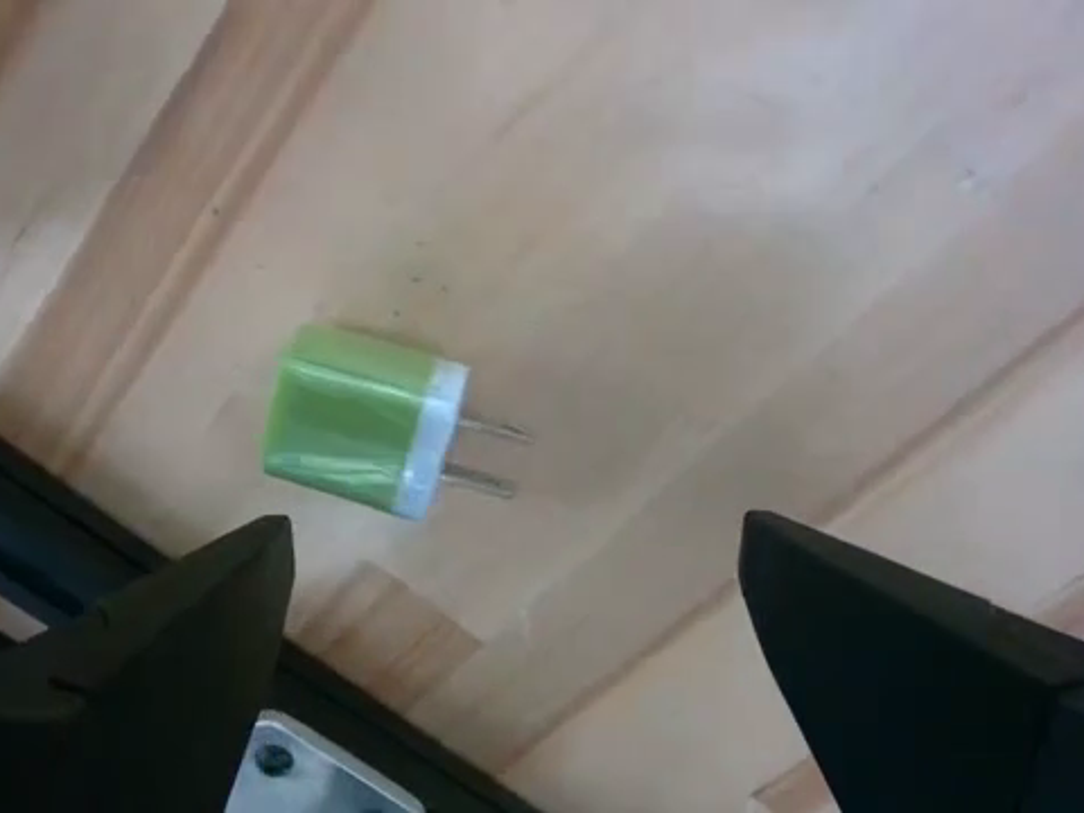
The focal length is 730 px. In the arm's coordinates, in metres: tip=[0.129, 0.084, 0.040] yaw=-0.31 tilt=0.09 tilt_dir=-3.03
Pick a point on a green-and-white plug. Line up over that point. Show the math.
Green-and-white plug: at (366, 423)
Where the gripper would land: (519, 406)
Error right in the image ≈ -0.028 m
Error up in the image ≈ 0.007 m, after correcting for the viewing angle (in raw pixels, the point is below the landing spot)
Image right, in the arm's axes = (cos(yaw), sin(yaw)) = (cos(-0.31), sin(-0.31)) = (0.952, -0.305)
Image up, in the arm's axes = (-sin(yaw), cos(yaw)) = (0.305, 0.952)
Move = error right · image right + error up · image up = -0.028 · (0.952, -0.305) + 0.007 · (0.305, 0.952) = (-0.025, 0.015) m
Target = tip + move = (0.129, 0.084) + (-0.025, 0.015) = (0.104, 0.099) m
Distance to move = √((-0.025)² + 0.015²) = 0.029 m
Lined up already (within 0.02 m)? 0.029 ≥ 0.02, so no
